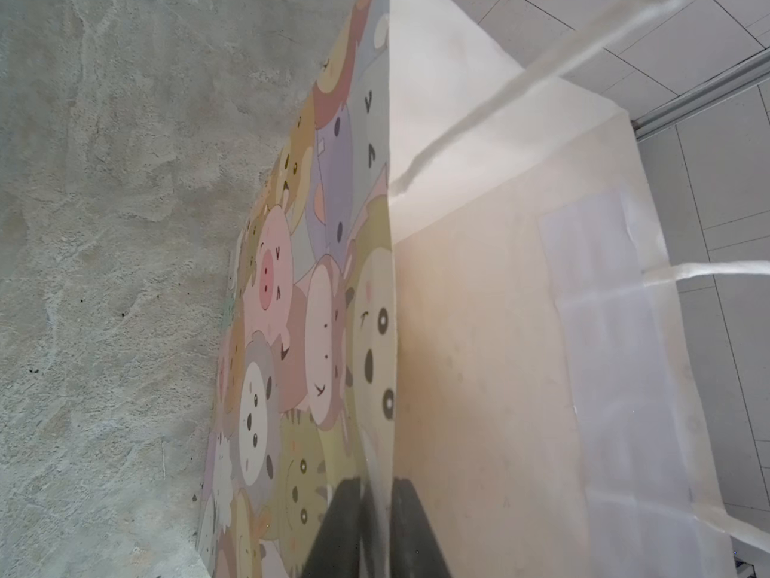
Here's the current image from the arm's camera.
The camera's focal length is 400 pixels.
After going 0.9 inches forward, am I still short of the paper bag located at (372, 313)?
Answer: Nope.
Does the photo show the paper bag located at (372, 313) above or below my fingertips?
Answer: Above.
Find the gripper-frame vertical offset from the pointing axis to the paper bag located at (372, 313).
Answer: Up 1.5 inches.
